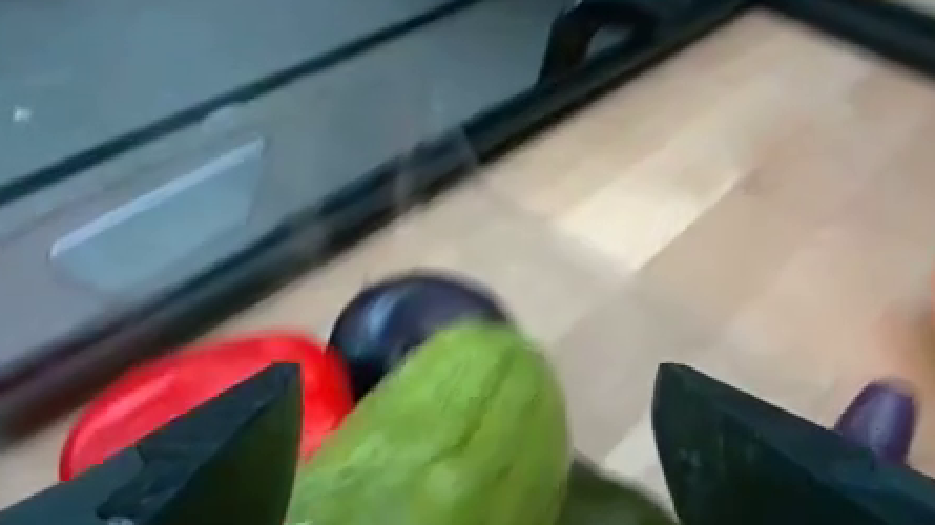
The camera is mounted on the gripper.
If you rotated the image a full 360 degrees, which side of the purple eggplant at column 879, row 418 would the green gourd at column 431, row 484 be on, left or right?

left

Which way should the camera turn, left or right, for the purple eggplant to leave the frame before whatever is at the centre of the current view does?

left

